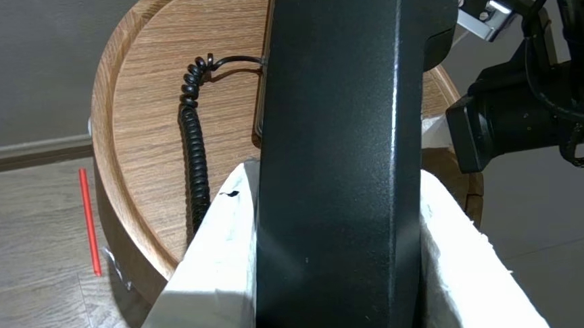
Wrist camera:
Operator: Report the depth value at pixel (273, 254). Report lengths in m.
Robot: 0.091
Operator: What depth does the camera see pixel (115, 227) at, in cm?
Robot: 36.1
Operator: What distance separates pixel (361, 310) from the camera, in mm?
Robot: 81
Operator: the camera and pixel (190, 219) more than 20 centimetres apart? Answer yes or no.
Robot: yes
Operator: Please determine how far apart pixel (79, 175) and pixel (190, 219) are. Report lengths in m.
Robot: 0.730
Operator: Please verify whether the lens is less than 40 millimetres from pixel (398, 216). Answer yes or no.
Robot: no
